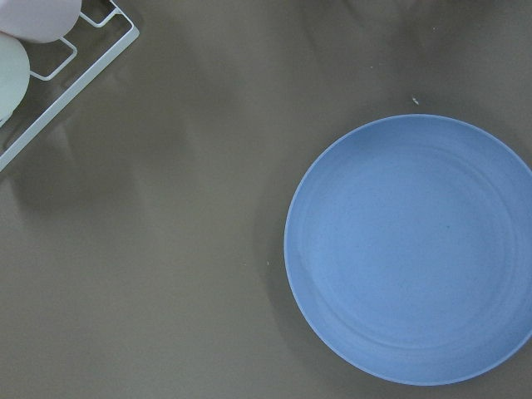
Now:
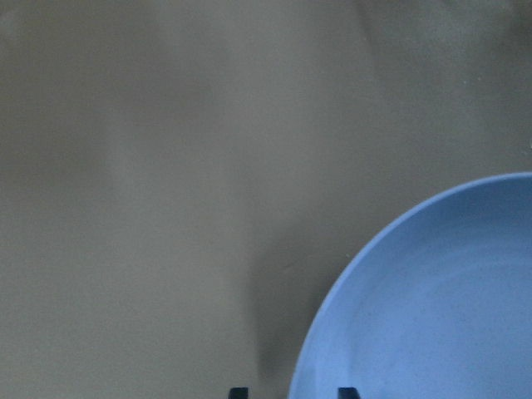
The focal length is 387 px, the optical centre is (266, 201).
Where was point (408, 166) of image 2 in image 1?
[342, 119]
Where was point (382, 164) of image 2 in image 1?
[328, 120]
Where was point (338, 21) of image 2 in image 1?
[298, 42]
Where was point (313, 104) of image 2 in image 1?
[288, 92]
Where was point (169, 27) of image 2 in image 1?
[207, 61]
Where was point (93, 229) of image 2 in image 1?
[186, 172]
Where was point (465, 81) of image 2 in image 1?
[373, 66]
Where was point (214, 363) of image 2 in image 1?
[253, 228]
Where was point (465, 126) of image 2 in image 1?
[373, 92]
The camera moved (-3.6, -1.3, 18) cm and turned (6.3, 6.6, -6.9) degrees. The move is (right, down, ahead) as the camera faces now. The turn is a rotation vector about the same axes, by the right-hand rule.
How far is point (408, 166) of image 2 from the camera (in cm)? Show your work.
Same point in image 1: (342, 119)
Lens distortion: small
With the camera's turn undone = (342, 119) rotated by (-6.3, -6.6, 6.9) degrees = (302, 170)
Shift in x = 302 - 408 = -106 px
Pixels from centre = 302 - 266 = 36 px
Depth = (focal length × move right - pixels from centre × move ahead) / shift = (387 × (-3.6) - 36 × 18) / (-106) = (-1393.2 - 648) / (-106) = -2041.2 / (-106) = 19.3 cm
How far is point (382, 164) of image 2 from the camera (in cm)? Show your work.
Same point in image 1: (328, 120)
Lens distortion: small
With the camera's turn undone = (328, 120) rotated by (-6.3, -6.6, 6.9) degrees = (289, 169)
Shift in x = 289 - 382 = -93 px
Pixels from centre = 289 - 266 = 23 px
Depth = (focal length × move right - pixels from centre × move ahead) / shift = (387 × (-3.6) - 23 × 18) / (-93) = (-1393.2 - 414) / (-93) = -1807.2 / (-93) = 19.4 cm
